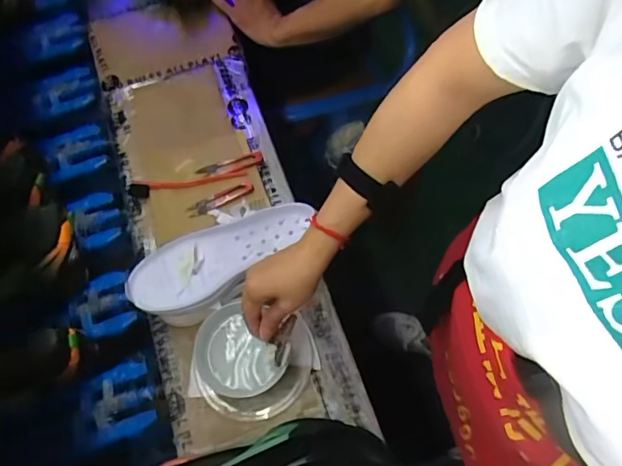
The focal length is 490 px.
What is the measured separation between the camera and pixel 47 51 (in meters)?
0.907

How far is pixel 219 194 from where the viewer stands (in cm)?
70.2

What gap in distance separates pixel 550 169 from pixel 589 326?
0.084 meters

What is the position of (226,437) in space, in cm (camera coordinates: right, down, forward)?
(-10.2, 24.6, 58.6)

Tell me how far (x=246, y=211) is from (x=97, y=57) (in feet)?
1.357

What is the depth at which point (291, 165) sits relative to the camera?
44.16 inches

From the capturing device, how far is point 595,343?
24.3 centimetres

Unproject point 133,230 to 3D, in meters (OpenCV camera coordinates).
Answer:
(-0.256, -0.004, 0.706)

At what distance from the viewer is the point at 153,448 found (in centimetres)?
77.4

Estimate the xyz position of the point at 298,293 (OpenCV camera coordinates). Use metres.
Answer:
(-0.013, 0.062, 0.500)

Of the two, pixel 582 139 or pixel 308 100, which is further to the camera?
pixel 308 100

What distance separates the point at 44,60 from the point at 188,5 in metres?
0.298

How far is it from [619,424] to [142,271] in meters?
0.512

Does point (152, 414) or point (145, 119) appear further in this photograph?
point (145, 119)

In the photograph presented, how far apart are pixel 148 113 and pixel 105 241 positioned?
8.50 inches

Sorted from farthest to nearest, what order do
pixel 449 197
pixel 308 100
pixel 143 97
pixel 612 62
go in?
pixel 449 197 > pixel 308 100 > pixel 143 97 > pixel 612 62

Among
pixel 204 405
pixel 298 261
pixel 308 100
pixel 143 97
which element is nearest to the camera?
pixel 298 261

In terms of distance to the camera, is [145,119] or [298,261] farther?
[145,119]

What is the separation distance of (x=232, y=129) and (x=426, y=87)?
0.417 meters

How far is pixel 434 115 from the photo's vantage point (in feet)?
1.396

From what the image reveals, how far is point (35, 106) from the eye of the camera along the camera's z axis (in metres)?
0.829

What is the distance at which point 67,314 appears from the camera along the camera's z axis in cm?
67.8

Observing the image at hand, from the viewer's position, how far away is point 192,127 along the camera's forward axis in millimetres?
770
